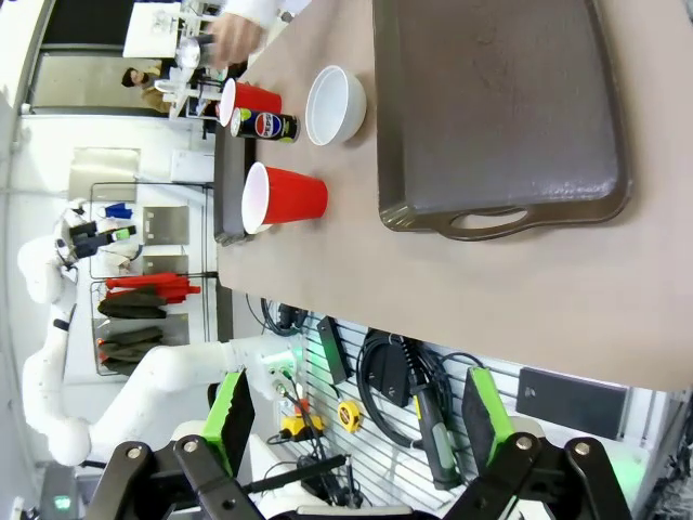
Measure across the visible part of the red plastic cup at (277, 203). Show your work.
Real span ≈ 13.5 cm
Edge pixels: (242, 195), (323, 215)
Apparent span = √((323 - 242)² + (215 - 195)²) = 83 px
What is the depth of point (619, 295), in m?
0.248
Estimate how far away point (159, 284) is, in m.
3.676
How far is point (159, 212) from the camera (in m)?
3.652
